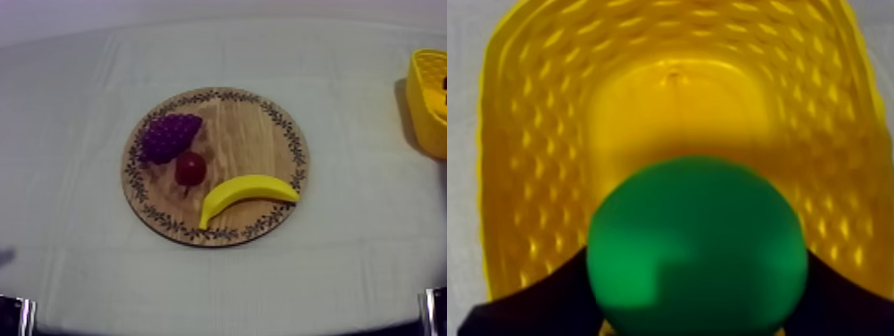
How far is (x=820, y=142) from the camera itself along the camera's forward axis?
0.595ft

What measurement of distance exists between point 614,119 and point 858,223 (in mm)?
170

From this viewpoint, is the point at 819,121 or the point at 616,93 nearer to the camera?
the point at 819,121

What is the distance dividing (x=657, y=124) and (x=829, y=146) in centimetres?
11.5

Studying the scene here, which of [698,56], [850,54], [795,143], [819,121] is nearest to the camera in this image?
[850,54]

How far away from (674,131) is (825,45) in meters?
0.115

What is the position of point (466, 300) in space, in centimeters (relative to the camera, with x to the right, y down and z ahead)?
(-16.5, 10.3, 22.8)

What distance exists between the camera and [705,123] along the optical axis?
236mm

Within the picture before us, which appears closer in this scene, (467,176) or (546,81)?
(546,81)

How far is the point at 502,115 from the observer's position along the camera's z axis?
154mm

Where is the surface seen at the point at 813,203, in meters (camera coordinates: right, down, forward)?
(0.082, 0.020, 0.187)

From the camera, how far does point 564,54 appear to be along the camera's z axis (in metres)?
0.183

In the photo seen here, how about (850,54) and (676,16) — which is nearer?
(850,54)

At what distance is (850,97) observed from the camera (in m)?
0.152

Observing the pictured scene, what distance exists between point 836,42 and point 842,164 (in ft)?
0.206

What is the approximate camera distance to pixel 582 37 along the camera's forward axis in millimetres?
183

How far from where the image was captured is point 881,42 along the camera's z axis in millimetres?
245

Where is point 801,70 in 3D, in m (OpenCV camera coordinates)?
(0.075, -0.057, 0.186)

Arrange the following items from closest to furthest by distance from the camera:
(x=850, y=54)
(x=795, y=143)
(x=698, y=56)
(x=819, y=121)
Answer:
(x=850, y=54)
(x=819, y=121)
(x=795, y=143)
(x=698, y=56)

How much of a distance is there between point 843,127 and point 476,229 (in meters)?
0.261

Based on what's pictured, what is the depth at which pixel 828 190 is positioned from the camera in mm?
174

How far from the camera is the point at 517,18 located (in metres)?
0.151

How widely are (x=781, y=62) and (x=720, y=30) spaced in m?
0.043
